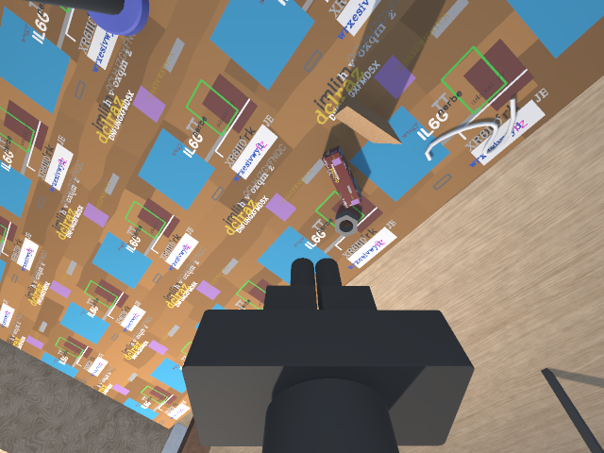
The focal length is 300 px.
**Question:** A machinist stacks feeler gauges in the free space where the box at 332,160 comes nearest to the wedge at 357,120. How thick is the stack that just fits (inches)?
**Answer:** 1.2

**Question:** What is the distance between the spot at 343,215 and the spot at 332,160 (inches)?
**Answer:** 4.2

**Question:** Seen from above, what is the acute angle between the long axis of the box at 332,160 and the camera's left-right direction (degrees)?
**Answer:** 63

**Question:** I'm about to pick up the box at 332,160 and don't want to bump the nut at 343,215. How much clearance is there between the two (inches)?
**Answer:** 0.8

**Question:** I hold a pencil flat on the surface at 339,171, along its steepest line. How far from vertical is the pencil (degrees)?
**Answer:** 90

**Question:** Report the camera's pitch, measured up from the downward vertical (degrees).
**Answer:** 29

